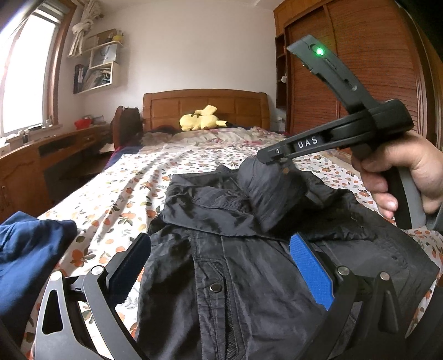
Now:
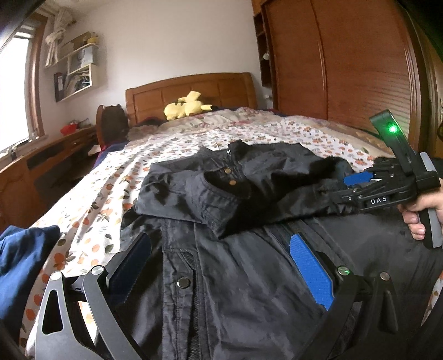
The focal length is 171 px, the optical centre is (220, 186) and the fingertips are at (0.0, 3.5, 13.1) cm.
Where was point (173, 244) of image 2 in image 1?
[202, 253]
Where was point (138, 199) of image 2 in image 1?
[164, 209]
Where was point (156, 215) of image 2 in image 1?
[184, 226]
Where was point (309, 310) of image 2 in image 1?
[320, 311]
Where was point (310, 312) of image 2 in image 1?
[320, 312]
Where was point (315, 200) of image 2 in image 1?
[325, 227]
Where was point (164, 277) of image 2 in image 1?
[196, 283]
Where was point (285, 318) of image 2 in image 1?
[303, 315]
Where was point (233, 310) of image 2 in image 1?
[261, 310]
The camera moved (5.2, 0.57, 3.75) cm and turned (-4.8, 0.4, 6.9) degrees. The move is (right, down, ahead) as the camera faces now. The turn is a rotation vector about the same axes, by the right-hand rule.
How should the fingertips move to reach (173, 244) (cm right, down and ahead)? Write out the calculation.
Match in image 1: (202, 253)
Lens distortion: too large to triangulate
Depth ≈ 23.8 cm
Right of the camera ≈ -7.0 cm
Down from the camera ≈ 8.6 cm
Offset = (right, down, depth) - fingertips = (-7.0, 8.6, 23.8) - (0.0, 3.5, 13.1) = (-7.0, 5.1, 10.7) cm
Is that point where the fingertips would close? no
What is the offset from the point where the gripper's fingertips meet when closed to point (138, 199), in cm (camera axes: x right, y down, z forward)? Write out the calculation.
Match in image 1: (164, 209)
Lens distortion: too large to triangulate
Depth ≈ 32.9 cm
Right of the camera ≈ -17.1 cm
Down from the camera ≈ 2.8 cm
Offset = (right, down, depth) - fingertips = (-17.1, 2.8, 32.9) - (0.0, 3.5, 13.1) = (-17.1, -0.7, 19.8) cm
Is that point where the fingertips would close? no
